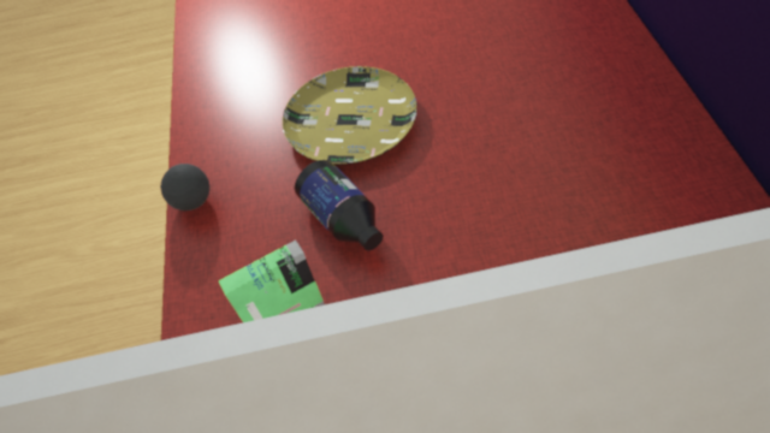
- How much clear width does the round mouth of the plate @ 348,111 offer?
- 8.1 inches
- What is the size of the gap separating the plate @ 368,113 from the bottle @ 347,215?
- 0.8 inches
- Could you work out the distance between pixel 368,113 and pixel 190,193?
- 11.6 inches
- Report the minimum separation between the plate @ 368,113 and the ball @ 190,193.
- 5.0 inches
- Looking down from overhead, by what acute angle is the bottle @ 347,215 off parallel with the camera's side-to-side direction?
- 53 deg
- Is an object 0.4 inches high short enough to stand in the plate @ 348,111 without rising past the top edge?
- yes
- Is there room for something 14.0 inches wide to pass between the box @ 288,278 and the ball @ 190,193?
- no
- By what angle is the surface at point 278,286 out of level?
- 90 deg
